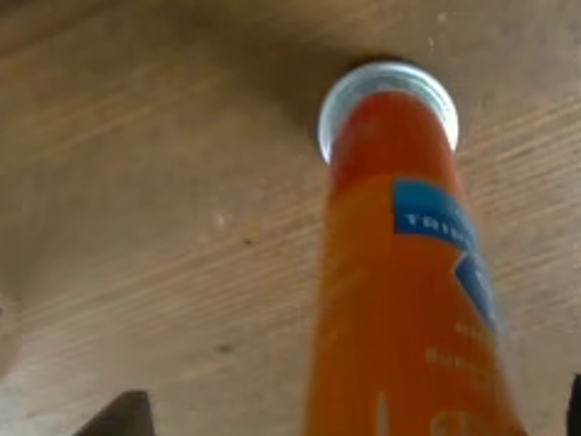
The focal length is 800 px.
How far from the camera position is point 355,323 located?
0.332ft

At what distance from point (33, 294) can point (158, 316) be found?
3.6 centimetres

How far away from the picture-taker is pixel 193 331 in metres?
0.232

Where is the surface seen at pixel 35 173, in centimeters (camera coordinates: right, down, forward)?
(-6.7, -1.2, 21.3)

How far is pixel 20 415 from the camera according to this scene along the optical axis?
0.823 ft

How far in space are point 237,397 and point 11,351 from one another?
0.221ft

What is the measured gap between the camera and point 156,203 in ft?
0.705

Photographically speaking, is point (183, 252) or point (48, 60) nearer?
point (48, 60)

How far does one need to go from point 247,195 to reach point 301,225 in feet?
0.054

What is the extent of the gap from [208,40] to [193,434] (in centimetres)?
12.2

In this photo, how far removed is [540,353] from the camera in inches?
8.98

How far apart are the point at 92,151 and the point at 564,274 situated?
131 millimetres

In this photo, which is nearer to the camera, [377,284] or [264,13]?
[377,284]

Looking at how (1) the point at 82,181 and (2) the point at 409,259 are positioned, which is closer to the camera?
(2) the point at 409,259

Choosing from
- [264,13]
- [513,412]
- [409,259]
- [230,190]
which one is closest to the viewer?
[513,412]

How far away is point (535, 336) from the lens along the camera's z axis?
0.741 ft

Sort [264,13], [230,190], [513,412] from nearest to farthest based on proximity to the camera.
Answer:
[513,412]
[264,13]
[230,190]

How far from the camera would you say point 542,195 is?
0.677 ft

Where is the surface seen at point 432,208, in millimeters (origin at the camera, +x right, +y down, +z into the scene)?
(23, -2, 127)

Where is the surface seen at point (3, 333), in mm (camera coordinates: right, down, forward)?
(-82, 33, 238)

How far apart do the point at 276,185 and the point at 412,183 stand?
0.262 ft

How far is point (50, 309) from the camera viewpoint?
0.762 ft

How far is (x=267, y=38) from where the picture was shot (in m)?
0.193
